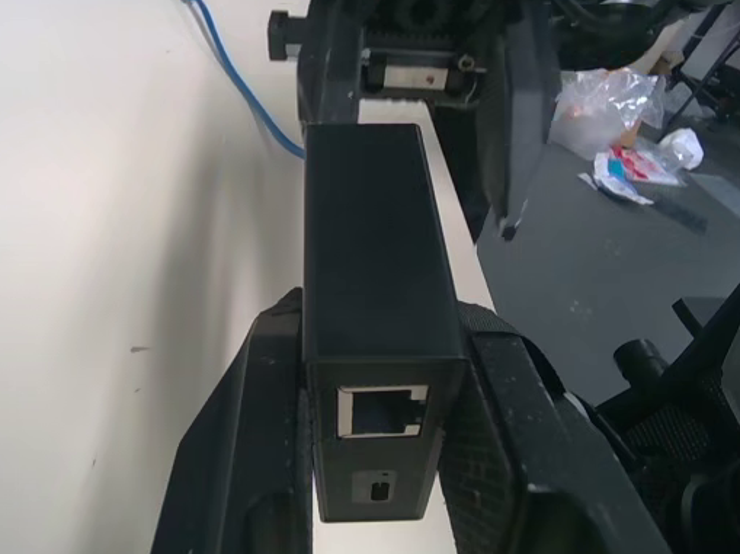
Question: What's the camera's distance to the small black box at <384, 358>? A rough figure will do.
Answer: Roughly 7 cm.

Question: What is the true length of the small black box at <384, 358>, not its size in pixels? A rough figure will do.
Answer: Roughly 6 cm.

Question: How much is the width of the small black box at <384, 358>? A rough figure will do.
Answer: Roughly 2 cm.

